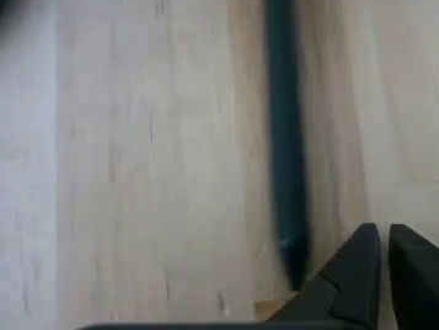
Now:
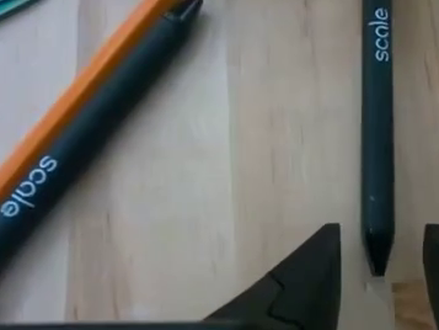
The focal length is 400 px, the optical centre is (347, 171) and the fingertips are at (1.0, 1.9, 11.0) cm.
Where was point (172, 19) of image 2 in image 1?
out of view
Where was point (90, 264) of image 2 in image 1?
out of view
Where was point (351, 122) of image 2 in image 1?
[213, 116]
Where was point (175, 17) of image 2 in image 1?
out of view
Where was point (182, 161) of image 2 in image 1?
out of view
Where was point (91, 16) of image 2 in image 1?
out of view
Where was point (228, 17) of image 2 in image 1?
out of view
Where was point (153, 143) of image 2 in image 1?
out of view
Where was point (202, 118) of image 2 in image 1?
[16, 110]
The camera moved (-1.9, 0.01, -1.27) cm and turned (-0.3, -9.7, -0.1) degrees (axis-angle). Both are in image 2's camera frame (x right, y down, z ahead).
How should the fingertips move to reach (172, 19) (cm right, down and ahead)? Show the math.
Same point in image 1: out of view, so can't triangulate
Estimated depth ≈ 12.0 cm
Right of the camera = (x - centre x) × depth / focal length = (172 - 347) × 12.0 / 400 = -5.2 cm
Down from the camera = (y - centre y) × depth / focal length = (19 - 171) × 12.0 / 400 = -4.6 cm
From the fingertips = (right, down, depth) - fingertips = (-5.2, -4.6, 12.0) - (1.0, 1.9, 11.0) = (-6.2, -6.5, 1.0) cm
Between the fingers? no
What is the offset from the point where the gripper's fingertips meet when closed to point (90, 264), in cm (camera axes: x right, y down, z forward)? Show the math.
Same point in image 1: out of view, so can't triangulate
Estimated depth ≈ 11.0 cm
Right of the camera = (x - centre x) × depth / focal length = (90 - 347) × 11.0 / 400 = -7.1 cm
Down from the camera = (y - centre y) × depth / focal length = (264 - 171) × 11.0 / 400 = 2.6 cm
From the fingertips = (right, down, depth) - fingertips = (-7.1, 2.6, 11.0) - (1.0, 1.9, 11.0) = (-8.1, 0.7, 0.0) cm
Between the fingers? no
